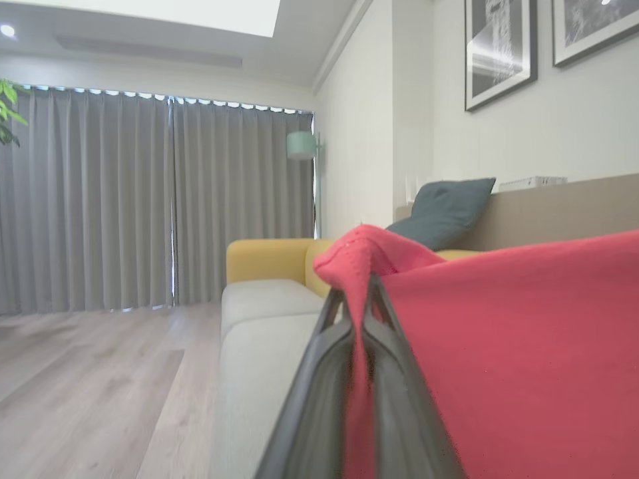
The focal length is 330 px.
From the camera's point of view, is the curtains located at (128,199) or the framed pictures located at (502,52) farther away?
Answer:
the curtains
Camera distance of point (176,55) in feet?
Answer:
around 10.5 feet
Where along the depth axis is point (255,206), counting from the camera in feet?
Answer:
around 11.9 feet
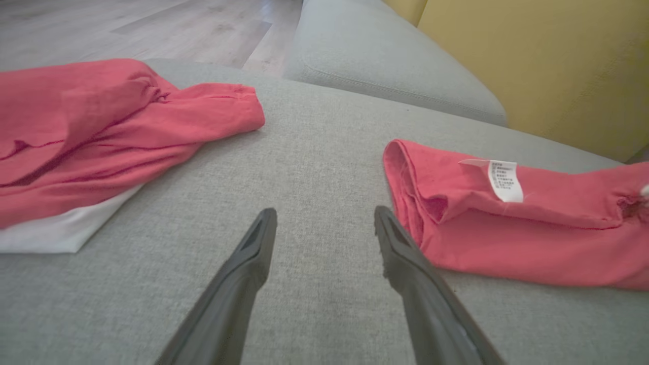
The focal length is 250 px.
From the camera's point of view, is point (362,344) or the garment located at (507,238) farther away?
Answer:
the garment located at (507,238)
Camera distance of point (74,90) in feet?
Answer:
around 0.5 feet
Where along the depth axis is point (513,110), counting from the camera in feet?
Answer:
around 2.1 feet
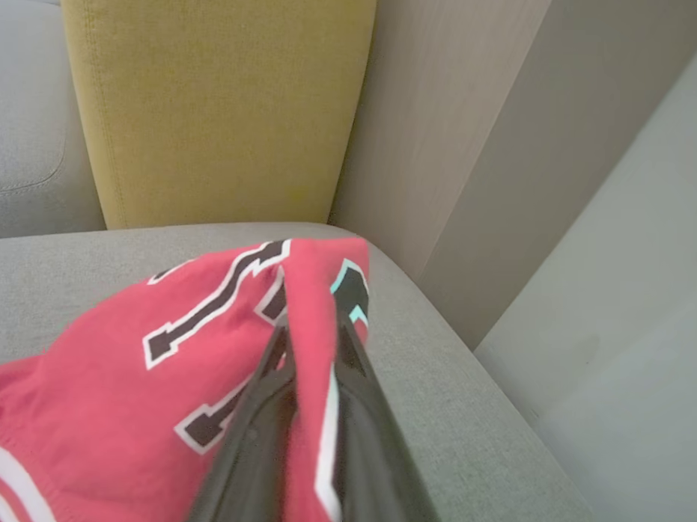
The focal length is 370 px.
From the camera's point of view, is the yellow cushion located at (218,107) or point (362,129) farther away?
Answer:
point (362,129)
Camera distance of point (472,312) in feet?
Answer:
around 1.7 feet
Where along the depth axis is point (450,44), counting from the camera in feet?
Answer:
around 1.2 feet
